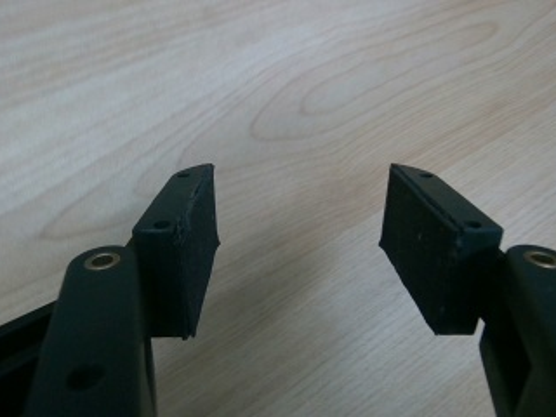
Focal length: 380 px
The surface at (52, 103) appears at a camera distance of 14.0 centimeters.
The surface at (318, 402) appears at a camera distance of 13.1 centimeters.
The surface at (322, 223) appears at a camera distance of 14.3 centimeters.
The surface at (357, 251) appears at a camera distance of 14.5 centimeters.
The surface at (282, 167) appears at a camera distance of 14.4 centimeters.
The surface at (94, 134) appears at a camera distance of 14.0 centimeters.
